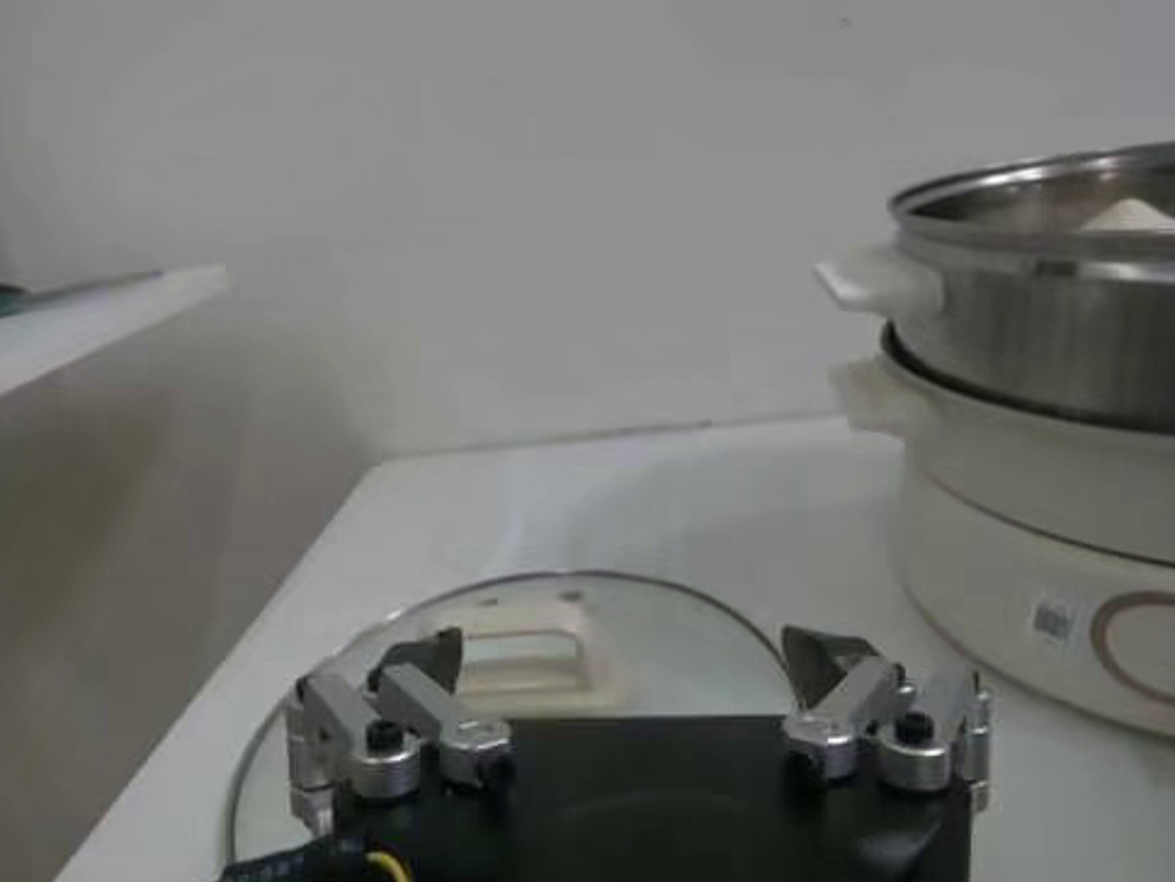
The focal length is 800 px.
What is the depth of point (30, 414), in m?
0.802
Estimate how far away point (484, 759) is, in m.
0.157
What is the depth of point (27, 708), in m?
0.950
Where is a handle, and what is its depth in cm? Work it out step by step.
Position in the image: (880, 283)
Edges: (821, 283), (940, 283)
Size in the image = 940 - 821 = 119 px
True size: about 5.5 cm
Distance from the camera = focal length * true size / size in the image = 800 * 5.5 / 119 = 37.0 cm
